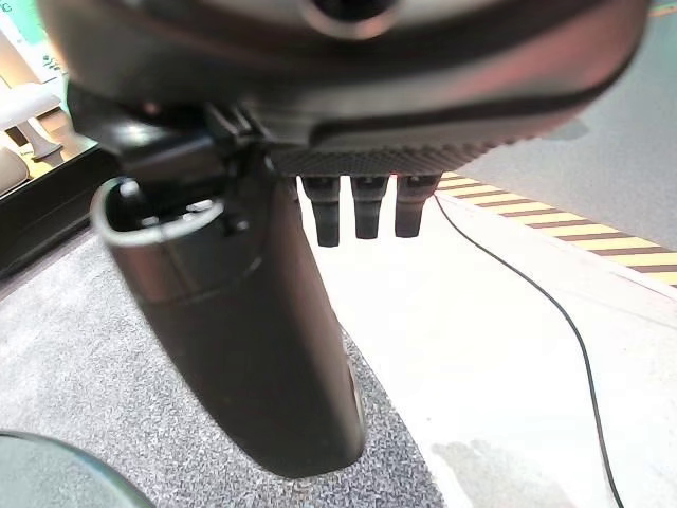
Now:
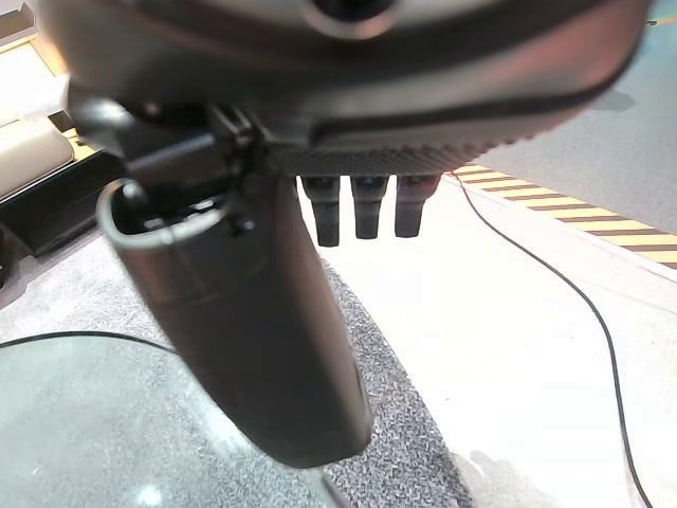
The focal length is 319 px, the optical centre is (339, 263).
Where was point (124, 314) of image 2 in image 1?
[88, 344]
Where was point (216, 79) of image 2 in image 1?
on the gripper
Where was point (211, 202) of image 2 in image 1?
moved
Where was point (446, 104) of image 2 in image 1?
on the gripper
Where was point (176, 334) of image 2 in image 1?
on the gripper
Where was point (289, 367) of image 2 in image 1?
moved
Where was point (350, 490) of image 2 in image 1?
out of view
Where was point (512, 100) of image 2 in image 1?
on the gripper
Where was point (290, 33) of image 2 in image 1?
on the gripper
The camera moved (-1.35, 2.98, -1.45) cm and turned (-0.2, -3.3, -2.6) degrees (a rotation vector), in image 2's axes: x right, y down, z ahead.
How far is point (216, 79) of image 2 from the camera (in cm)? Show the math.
Same point in image 1: it moves with the camera, so can't triangulate
Depth by eye ≈ 6.7 cm
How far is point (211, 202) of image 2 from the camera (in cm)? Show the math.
Same point in image 1: it moved, so can't triangulate
Depth by eye ≈ 8.4 cm
